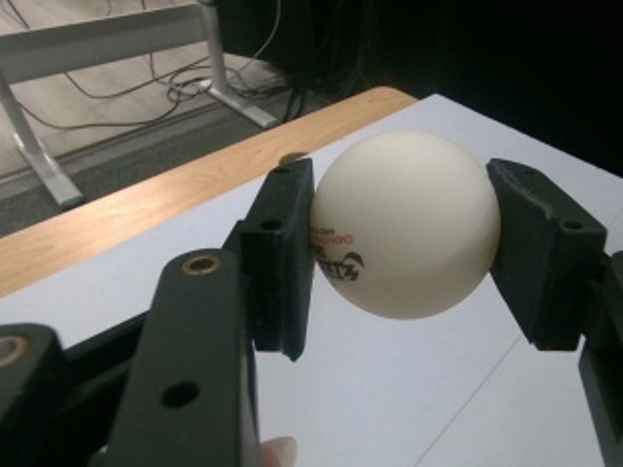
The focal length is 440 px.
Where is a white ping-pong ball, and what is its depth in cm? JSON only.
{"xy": [403, 207], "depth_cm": 9.6}
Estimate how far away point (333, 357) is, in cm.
31.1
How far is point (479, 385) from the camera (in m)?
0.305
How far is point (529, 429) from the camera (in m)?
0.284
